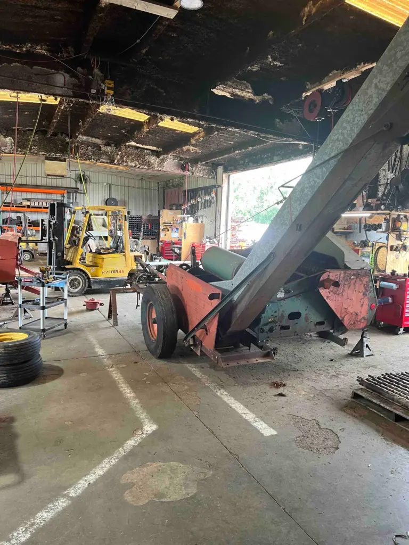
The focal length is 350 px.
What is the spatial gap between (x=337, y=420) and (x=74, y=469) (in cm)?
232

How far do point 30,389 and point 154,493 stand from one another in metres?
2.10

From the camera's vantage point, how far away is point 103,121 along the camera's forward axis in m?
6.89

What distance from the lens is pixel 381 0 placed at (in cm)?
292

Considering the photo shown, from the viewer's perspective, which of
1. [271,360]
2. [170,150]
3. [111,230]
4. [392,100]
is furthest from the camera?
[111,230]

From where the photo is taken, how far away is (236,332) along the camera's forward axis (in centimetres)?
396

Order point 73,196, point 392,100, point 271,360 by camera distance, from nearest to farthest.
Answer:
point 392,100
point 271,360
point 73,196

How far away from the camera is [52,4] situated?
332cm

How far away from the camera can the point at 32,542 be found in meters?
1.89

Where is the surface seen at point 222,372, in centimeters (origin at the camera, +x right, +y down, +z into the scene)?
(22, 125, 434)

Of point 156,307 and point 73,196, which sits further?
point 73,196

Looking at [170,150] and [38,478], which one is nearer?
[38,478]

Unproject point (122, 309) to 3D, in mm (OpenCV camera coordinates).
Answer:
(-1760, 797, 7480)

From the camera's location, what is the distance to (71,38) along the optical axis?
3926mm

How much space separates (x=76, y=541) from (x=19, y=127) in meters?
7.70

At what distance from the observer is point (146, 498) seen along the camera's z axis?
222 cm

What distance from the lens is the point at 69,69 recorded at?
4184mm

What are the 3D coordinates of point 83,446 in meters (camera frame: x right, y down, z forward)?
(-0.96, 1.38, 2.75)

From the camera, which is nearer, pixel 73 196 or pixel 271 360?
pixel 271 360

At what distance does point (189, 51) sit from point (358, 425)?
447 cm

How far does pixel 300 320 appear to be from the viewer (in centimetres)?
428

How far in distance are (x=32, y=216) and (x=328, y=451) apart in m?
19.1

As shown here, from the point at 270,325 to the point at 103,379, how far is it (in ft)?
6.67
